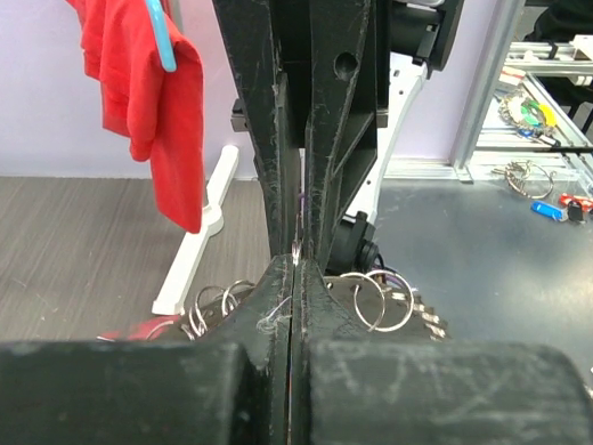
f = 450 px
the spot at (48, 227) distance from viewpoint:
27 inches.
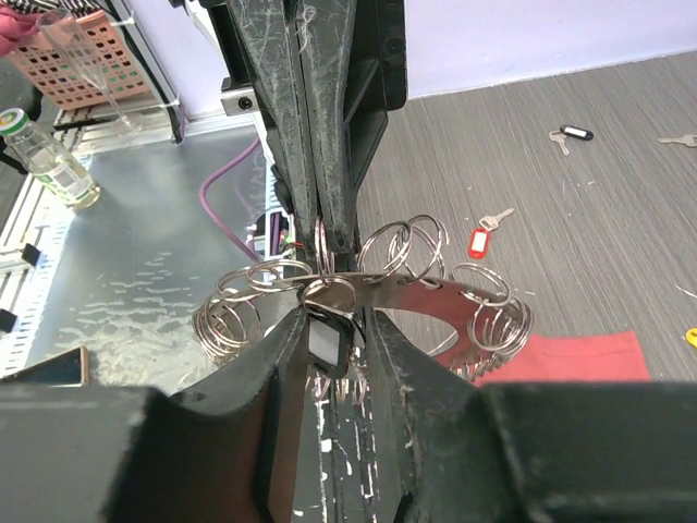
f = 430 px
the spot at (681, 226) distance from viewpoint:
21 inches.
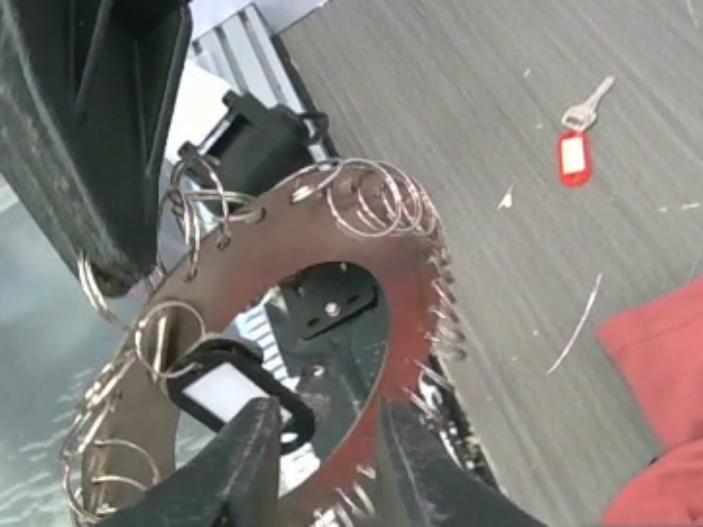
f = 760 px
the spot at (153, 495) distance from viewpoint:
4 inches.
